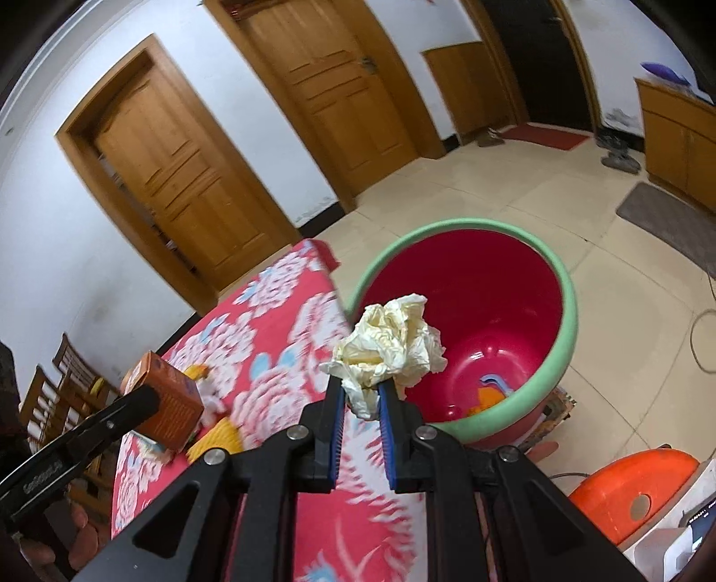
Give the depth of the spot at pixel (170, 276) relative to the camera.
161.5 cm
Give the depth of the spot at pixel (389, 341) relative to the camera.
11.2 cm
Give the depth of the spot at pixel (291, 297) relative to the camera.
35.7 cm
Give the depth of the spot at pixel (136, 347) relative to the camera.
172.3 cm
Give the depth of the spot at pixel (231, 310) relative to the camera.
43.3 cm
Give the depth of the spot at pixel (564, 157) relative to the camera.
117.1 cm
